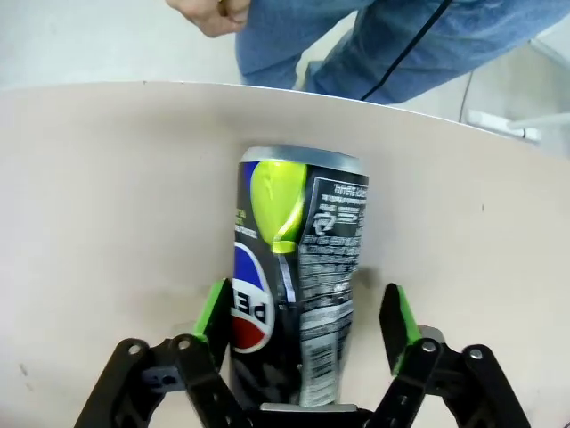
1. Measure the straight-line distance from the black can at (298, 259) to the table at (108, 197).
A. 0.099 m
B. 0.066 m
A.
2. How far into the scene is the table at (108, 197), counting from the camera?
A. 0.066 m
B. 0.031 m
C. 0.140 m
C.
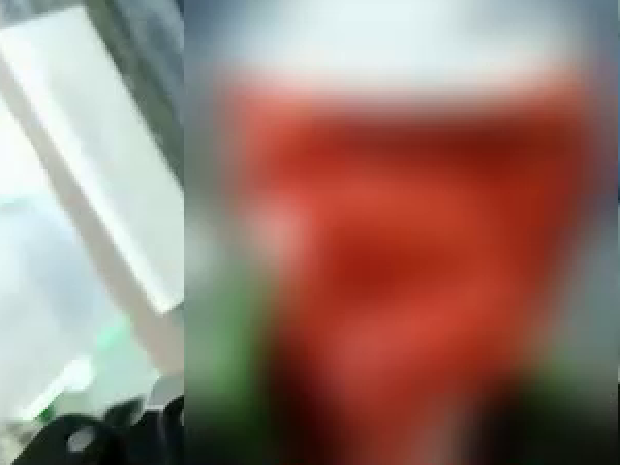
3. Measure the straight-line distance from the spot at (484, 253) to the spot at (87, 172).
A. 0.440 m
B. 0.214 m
B.
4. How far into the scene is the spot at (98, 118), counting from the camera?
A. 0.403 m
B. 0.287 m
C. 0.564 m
B.
